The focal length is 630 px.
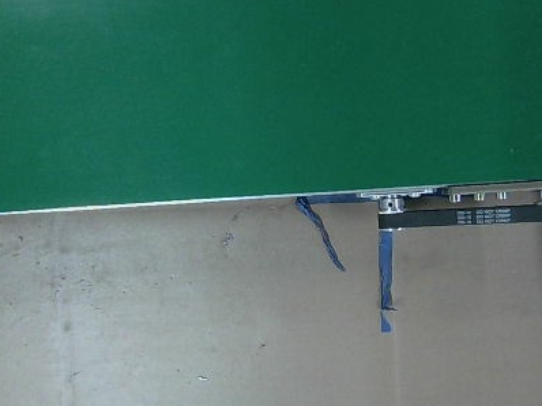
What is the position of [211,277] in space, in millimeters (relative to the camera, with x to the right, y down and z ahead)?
(-44, 56, 476)

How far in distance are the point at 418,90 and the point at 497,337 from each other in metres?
0.194

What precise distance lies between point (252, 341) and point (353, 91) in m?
0.202

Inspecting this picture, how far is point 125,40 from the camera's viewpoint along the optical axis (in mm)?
405

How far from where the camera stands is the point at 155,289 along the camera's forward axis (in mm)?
481

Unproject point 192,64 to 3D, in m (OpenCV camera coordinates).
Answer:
(-0.049, -0.087, 0.401)

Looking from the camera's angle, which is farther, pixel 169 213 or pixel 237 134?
pixel 169 213

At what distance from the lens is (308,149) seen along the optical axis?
394mm

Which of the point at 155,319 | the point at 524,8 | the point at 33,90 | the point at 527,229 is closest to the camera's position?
the point at 524,8

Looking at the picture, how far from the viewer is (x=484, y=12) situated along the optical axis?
382 millimetres

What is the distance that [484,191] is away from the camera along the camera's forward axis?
1.244 feet

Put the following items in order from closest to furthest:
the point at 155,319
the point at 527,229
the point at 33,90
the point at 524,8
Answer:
the point at 524,8 < the point at 33,90 < the point at 527,229 < the point at 155,319

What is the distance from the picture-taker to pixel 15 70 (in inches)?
16.26

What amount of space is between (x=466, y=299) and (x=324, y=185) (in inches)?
5.91

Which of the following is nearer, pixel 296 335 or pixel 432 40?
pixel 432 40

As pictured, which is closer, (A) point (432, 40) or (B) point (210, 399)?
(A) point (432, 40)

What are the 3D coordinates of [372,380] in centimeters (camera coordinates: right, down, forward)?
(7.5, 13.2, 46.5)

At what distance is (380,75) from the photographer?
389mm

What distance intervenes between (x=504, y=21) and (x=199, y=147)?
0.662 feet

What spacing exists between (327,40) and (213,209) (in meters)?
0.156

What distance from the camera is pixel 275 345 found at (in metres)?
0.472

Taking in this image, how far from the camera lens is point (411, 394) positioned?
462 millimetres
